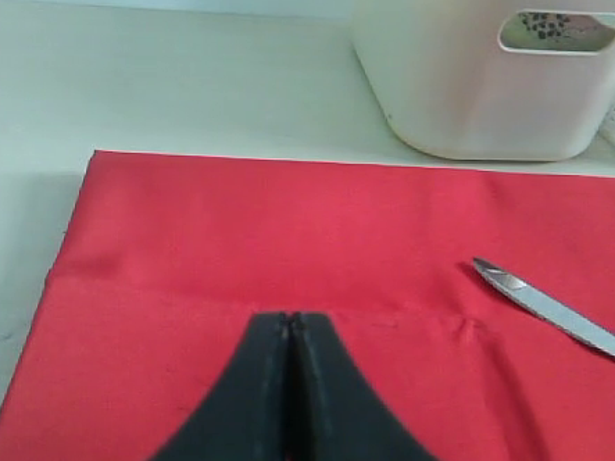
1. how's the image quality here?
It's evenly lit but a bit soft and low-res.
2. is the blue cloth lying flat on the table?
it's red, not blue
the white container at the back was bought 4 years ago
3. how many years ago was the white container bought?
4 years ago
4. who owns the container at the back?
can't tell from the photo
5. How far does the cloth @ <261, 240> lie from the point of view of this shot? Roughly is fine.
38 cm
